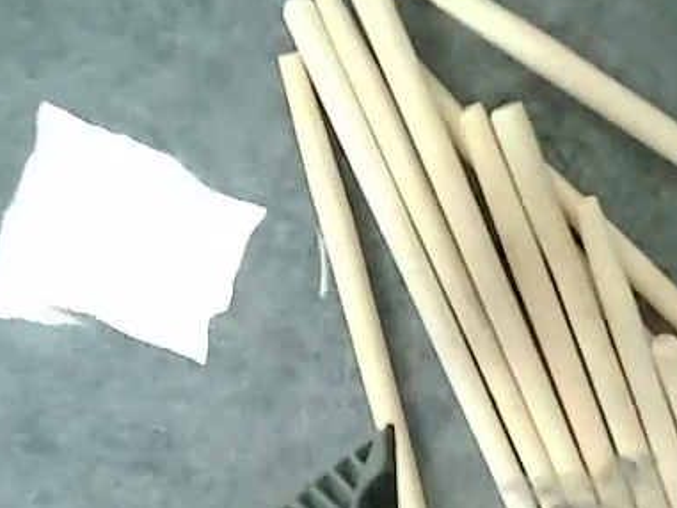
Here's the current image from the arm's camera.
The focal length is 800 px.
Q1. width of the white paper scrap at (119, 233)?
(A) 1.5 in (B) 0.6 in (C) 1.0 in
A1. A

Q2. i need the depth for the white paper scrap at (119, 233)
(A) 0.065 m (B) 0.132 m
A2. B

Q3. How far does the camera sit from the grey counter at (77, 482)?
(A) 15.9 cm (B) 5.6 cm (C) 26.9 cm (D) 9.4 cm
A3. A

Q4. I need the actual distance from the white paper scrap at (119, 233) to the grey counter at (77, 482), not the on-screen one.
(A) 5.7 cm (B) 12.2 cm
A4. A

